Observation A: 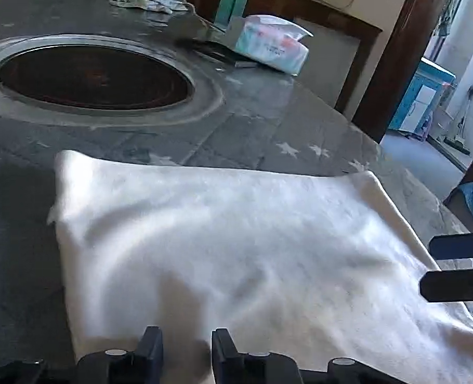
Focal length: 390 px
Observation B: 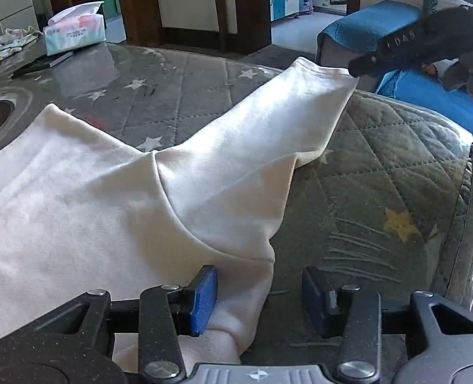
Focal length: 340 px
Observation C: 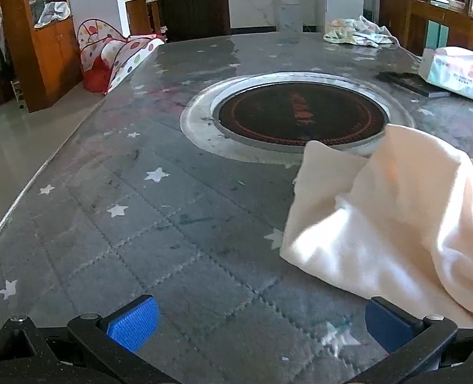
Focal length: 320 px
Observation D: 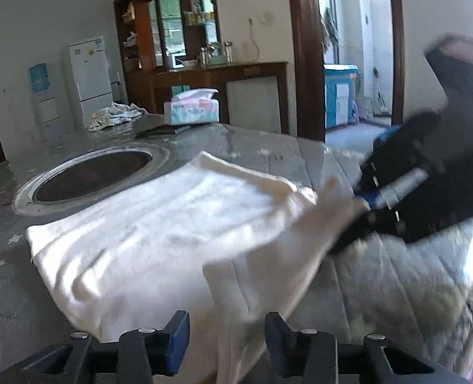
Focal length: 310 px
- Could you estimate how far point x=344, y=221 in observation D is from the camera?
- 0.196 m
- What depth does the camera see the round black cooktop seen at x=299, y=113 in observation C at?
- 0.414 m
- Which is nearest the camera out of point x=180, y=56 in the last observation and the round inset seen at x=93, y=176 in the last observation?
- the round inset seen at x=93, y=176 in the last observation
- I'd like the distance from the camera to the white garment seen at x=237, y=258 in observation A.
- 0.221 m
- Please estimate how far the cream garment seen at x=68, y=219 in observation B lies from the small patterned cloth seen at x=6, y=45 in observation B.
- 0.845 m
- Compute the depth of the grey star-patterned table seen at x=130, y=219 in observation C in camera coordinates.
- 0.269 m
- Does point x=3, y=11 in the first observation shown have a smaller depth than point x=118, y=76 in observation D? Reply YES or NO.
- YES
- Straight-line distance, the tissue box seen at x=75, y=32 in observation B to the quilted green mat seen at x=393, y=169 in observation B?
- 0.586 m
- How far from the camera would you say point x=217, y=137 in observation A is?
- 0.357 m
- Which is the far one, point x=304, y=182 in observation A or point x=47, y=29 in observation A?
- point x=47, y=29 in observation A
